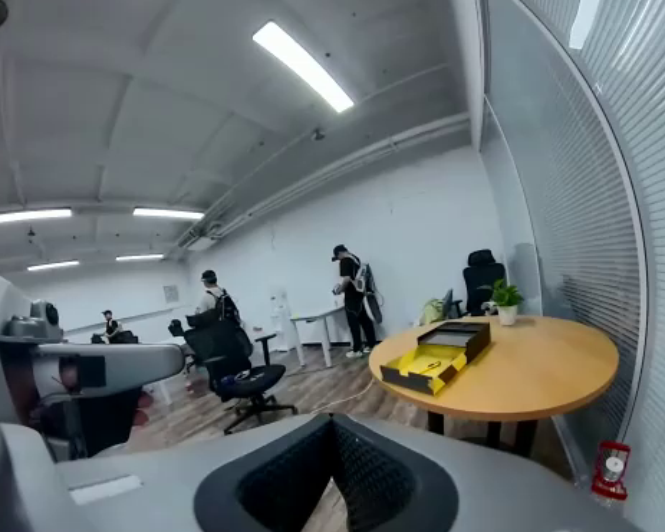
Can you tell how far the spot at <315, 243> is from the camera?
3.868 m
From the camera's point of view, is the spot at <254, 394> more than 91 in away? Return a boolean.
false
